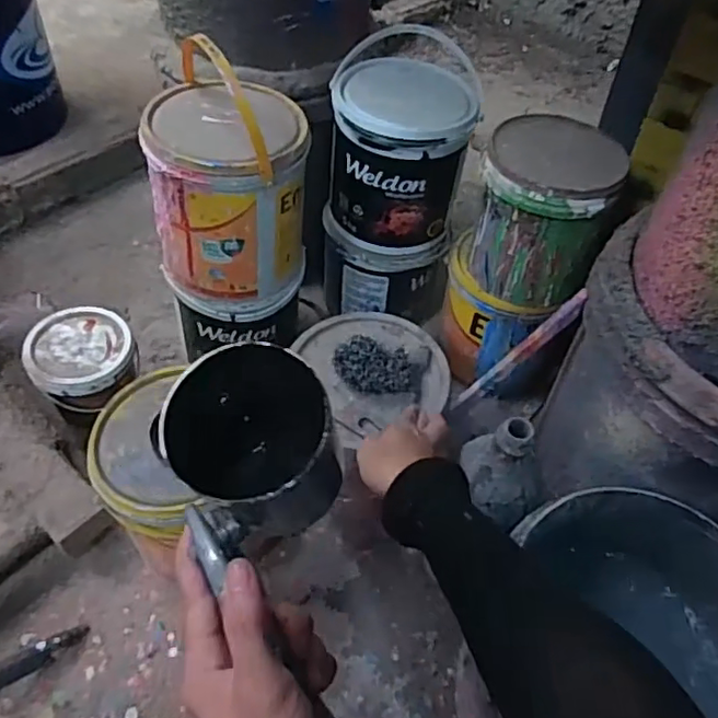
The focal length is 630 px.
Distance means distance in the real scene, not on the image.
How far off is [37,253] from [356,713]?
2.983ft

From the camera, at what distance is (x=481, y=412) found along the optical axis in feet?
3.139

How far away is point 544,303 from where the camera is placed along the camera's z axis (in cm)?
76.9

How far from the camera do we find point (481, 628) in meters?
0.409

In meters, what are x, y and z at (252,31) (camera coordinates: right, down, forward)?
(-0.125, -0.384, 0.723)

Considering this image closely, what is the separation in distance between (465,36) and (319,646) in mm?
1719

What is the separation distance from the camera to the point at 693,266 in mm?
472

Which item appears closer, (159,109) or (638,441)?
(638,441)

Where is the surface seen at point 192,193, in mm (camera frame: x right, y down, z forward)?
(-175, -175, 662)

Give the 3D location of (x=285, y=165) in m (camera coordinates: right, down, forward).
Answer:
(-0.078, -0.204, 0.658)

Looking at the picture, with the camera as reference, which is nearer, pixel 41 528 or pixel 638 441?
pixel 638 441

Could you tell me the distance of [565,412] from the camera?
712 millimetres

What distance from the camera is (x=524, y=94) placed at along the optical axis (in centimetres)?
154.8

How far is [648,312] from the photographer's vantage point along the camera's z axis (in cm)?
53.8

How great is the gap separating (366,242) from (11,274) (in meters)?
0.655

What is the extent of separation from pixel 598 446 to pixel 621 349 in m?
0.146

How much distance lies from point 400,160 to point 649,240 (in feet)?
0.990

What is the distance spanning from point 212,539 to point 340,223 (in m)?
0.593

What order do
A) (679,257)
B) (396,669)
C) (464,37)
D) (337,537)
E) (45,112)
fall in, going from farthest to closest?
(464,37) > (45,112) > (337,537) > (396,669) > (679,257)

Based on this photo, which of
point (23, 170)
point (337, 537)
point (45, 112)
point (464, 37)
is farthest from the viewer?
point (464, 37)

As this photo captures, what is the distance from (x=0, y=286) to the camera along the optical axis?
1.075 metres

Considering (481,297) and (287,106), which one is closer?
(287,106)

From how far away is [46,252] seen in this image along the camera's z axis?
1133 millimetres
